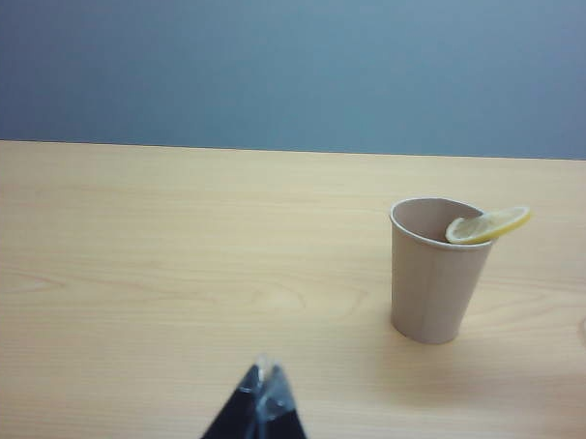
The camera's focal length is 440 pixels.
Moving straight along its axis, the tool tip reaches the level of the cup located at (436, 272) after 175 millimeters.
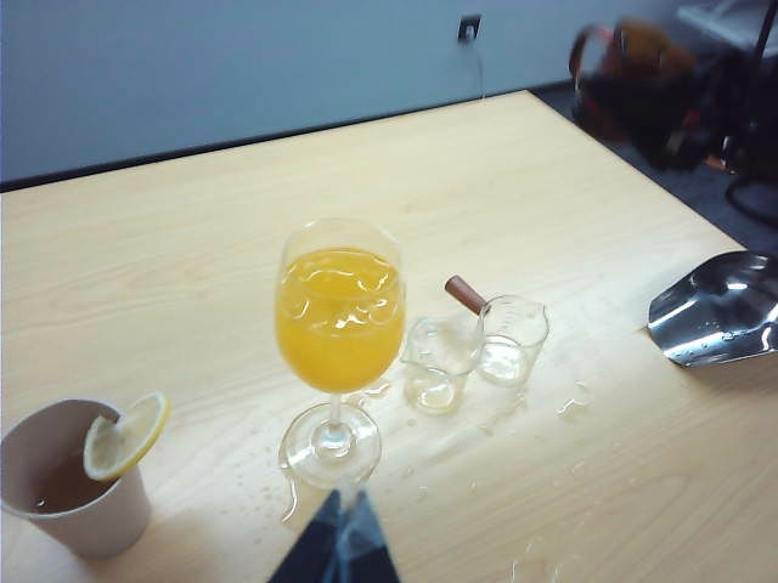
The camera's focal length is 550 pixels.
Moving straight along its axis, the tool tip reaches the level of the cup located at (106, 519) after 150 millimeters.
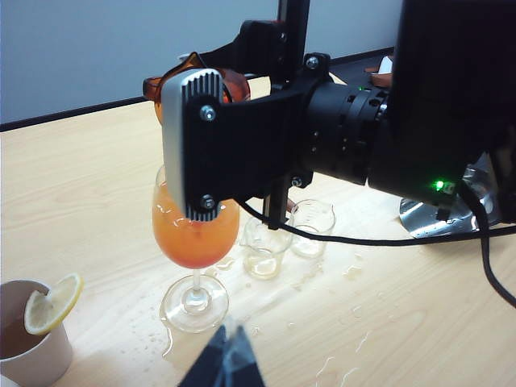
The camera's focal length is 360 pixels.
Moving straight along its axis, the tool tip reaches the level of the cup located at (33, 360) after 132 millimeters.
